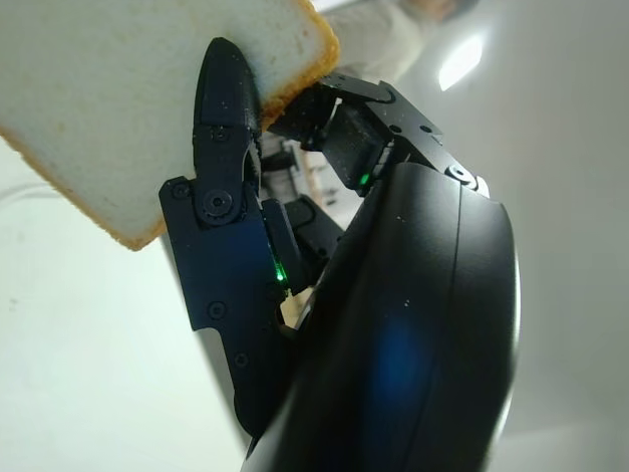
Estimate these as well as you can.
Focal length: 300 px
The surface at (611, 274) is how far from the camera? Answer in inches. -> 103.7 inches
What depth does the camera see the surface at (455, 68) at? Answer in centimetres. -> 303.8 centimetres
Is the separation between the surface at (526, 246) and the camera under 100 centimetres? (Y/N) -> N
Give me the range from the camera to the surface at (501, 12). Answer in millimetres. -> 2636 millimetres
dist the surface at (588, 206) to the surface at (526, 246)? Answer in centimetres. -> 61.1 centimetres
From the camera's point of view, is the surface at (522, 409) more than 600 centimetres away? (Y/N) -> N
